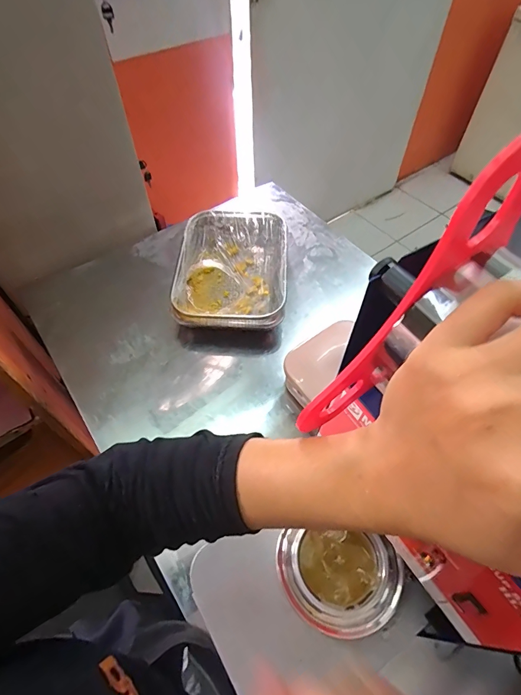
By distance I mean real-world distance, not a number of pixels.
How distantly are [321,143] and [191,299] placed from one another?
1489 mm

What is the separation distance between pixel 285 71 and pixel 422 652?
1.699 m

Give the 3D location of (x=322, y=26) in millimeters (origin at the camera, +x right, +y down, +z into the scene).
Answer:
(225, -1170, 1379)

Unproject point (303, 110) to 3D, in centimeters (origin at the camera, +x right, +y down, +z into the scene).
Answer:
(18.2, -100.8, 160.9)

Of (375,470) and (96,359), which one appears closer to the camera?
(375,470)

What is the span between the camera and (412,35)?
64.78 inches

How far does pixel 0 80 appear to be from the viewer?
19.10 inches

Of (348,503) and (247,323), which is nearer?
(348,503)

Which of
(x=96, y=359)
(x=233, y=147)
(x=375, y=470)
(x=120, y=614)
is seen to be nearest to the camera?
(x=375, y=470)

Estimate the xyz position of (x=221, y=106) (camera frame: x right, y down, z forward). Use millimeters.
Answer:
(-143, -878, 1378)

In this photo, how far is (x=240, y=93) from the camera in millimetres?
1351

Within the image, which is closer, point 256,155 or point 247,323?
point 247,323

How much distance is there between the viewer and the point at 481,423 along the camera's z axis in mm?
108

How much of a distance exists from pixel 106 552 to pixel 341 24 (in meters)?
1.842

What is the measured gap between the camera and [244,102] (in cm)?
139.1

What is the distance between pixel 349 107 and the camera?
176.3 centimetres

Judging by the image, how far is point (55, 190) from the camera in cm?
94.6

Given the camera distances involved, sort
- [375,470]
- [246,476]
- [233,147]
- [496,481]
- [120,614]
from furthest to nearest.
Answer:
[233,147], [120,614], [246,476], [375,470], [496,481]

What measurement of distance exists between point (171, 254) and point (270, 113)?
1.003 meters

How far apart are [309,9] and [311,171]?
659 mm

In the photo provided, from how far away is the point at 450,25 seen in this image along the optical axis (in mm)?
1687

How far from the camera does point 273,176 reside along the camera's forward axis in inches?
68.23

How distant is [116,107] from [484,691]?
3.695 ft
